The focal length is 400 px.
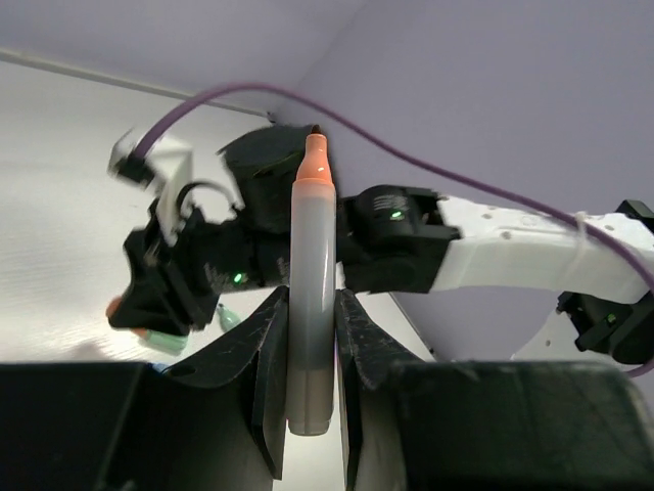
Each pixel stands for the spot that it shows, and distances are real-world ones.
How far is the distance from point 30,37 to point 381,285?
0.616 metres

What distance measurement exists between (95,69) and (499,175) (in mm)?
725

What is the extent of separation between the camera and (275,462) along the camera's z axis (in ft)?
0.228

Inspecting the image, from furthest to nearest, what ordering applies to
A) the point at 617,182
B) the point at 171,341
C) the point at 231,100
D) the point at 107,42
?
the point at 231,100, the point at 617,182, the point at 107,42, the point at 171,341

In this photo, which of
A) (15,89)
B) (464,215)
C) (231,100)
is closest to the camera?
(464,215)

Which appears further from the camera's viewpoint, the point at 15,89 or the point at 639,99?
the point at 639,99

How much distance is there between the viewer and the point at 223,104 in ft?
2.787

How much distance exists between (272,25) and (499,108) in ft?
1.520

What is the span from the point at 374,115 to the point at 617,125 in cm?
44.8

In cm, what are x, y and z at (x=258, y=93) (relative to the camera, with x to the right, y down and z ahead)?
(-16.6, -36.3, 91.9)

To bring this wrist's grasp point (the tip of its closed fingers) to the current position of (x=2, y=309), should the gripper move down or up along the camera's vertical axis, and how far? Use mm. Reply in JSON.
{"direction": "down", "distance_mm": 34}

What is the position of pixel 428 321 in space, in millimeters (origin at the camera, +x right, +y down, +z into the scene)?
(216, 154, 875)

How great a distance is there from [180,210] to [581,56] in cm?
71.1

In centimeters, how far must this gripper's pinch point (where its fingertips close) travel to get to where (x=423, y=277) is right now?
16.5

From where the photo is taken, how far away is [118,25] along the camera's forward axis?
60.4cm

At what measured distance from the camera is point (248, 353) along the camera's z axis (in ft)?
0.277

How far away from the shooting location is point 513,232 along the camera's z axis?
29.4 centimetres

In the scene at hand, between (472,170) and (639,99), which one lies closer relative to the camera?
(639,99)

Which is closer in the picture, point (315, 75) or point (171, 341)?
point (171, 341)

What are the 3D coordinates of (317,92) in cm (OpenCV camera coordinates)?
(-3.0, -37.6, 94.5)

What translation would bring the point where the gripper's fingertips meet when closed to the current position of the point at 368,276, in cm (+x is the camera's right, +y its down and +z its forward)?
(3.3, 0.2, 13.2)

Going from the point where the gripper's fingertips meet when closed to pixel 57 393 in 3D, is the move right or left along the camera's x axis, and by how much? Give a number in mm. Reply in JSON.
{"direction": "left", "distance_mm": 17}

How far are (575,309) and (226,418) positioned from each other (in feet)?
1.428

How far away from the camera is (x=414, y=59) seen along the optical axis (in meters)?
0.813

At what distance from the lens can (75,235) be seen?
16.99 inches

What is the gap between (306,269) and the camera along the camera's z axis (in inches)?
4.87

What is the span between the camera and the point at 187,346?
0.447 metres
